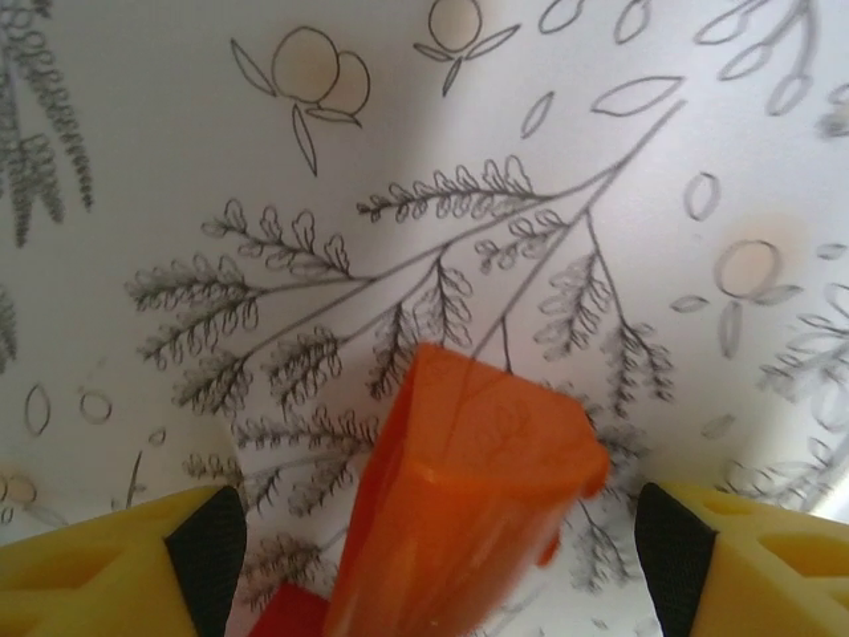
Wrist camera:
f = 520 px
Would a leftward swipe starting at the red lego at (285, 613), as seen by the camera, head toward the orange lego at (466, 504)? no
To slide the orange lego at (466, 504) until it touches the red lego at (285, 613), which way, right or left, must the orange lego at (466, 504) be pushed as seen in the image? left
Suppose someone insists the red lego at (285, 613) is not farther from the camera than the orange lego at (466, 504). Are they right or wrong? wrong
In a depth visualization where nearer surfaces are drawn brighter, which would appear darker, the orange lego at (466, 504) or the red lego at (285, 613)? the red lego
